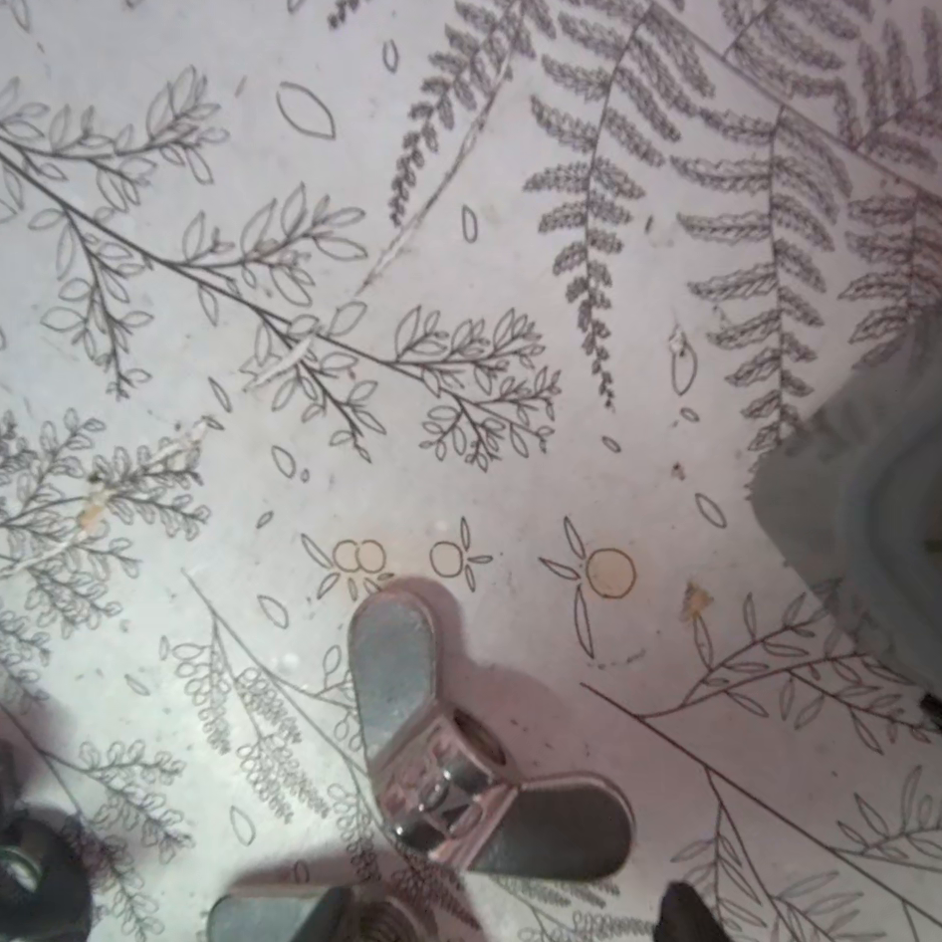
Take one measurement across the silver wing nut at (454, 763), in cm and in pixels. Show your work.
Real size ≈ 5.3 cm
Opposite edges: (348, 659), (575, 881)
Size in the image = √((575 - 348)² + (881 - 659)²) = 318 px
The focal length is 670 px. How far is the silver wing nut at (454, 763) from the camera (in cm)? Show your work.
Distance = focal length × real size / size in the image = 670 × 5.3 / 318 = 11.2 cm
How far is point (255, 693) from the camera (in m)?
0.116
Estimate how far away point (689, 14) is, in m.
0.103
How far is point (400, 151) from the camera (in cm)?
10.5
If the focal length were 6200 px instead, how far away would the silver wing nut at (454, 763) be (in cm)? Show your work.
Distance = focal length × real size / size in the image = 6200 × 5.3 / 318 = 103.3 cm
